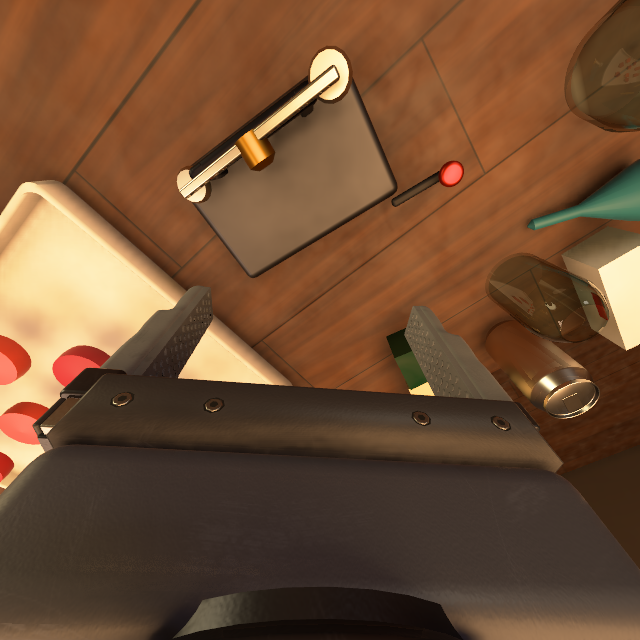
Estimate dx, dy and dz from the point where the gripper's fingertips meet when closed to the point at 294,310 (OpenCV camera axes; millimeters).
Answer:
(-28, -7, 202)

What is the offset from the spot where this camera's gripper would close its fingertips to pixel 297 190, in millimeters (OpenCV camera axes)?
(-17, -117, 110)

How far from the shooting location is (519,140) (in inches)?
10.98

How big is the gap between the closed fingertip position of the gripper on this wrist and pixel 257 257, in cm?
16.5

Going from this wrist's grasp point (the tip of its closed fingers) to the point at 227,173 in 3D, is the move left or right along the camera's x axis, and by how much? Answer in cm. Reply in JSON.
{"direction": "left", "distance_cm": 7.9}

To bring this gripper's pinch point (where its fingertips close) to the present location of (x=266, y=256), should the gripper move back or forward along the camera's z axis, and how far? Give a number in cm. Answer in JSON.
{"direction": "forward", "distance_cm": 14.1}

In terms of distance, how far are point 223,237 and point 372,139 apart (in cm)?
16.7

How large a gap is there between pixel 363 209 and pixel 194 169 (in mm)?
152

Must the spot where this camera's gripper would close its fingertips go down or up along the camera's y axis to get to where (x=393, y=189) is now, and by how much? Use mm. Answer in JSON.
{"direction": "up", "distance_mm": 119}

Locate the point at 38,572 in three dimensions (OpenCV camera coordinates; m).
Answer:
(-0.038, 0.034, 0.039)

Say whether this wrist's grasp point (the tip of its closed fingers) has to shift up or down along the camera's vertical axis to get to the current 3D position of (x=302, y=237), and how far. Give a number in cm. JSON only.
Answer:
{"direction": "up", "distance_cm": 7.9}

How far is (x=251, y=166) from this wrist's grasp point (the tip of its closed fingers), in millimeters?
118

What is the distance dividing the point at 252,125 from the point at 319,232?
4.42 inches

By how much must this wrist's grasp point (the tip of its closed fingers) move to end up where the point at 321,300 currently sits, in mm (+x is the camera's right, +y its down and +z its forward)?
(6, -20, 196)

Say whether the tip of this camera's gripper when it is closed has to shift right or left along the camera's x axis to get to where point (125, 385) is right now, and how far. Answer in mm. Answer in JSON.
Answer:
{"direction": "left", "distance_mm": 43}

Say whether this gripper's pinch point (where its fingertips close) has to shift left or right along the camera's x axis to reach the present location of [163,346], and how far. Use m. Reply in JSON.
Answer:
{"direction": "left", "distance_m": 0.053}

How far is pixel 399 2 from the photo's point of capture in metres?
0.231

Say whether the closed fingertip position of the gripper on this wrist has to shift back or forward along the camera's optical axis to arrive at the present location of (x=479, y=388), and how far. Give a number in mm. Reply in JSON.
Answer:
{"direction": "back", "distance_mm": 60}

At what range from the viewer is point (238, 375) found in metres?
0.406

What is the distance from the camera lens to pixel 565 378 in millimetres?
279
